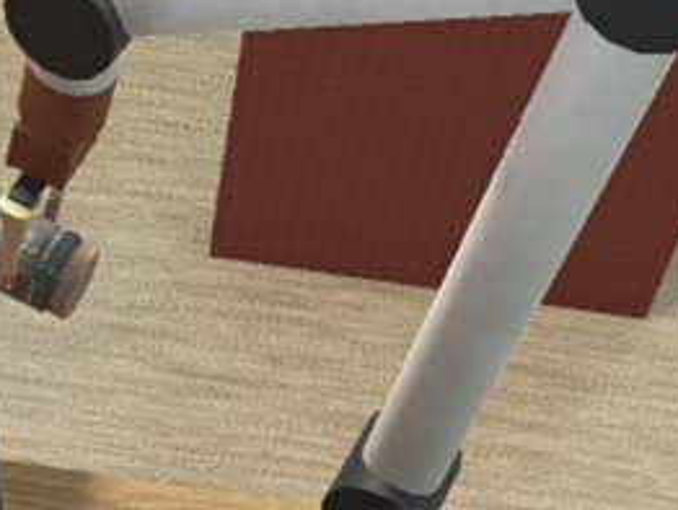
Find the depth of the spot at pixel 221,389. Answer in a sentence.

From the viewpoint of this photo, the spot at pixel 221,389 is 3.0 m away.

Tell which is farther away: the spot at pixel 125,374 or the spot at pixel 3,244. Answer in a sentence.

Between the spot at pixel 125,374 and the spot at pixel 3,244, the greater distance from the camera belongs to the spot at pixel 125,374.

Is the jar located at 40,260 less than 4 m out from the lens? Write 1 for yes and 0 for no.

1

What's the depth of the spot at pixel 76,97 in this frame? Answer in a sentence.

The distance between the lens and the spot at pixel 76,97 is 1.3 m.

